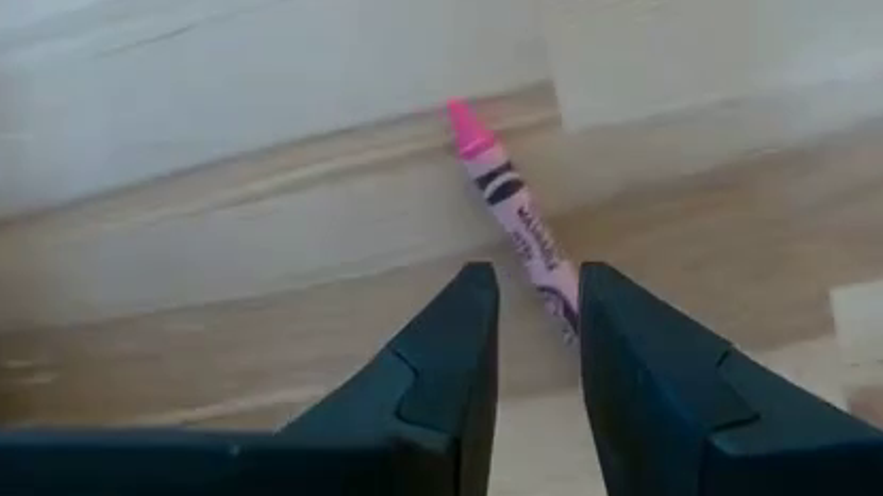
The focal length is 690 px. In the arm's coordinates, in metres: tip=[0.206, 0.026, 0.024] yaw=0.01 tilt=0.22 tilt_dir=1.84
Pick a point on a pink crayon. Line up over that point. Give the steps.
Pink crayon: at (554, 275)
Spot straight below the gripper: (540, 245)
Error right in the picture ≈ 0.003 m
Error up in the picture ≈ -0.006 m
Picture right, in the arm's axes = (cos(yaw), sin(yaw)) = (cos(0.01), sin(0.01)) = (1.000, 0.010)
Picture up, in the arm's axes = (-sin(yaw), cos(yaw)) = (-0.010, 1.000)
Move = error right * picture right + error up * picture up = 0.003 * (1.000, 0.010) + (-0.006) * (-0.010, 1.000) = (0.003, -0.006) m
Goal = tip + move = (0.206, 0.026) + (0.003, -0.006) = (0.209, 0.020) m
Distance to move = sqrt(0.003^2 + (-0.006)^2) = 0.007 m
Lined up to begin with (within 0.02 m)? 0.007 < 0.02, so yes
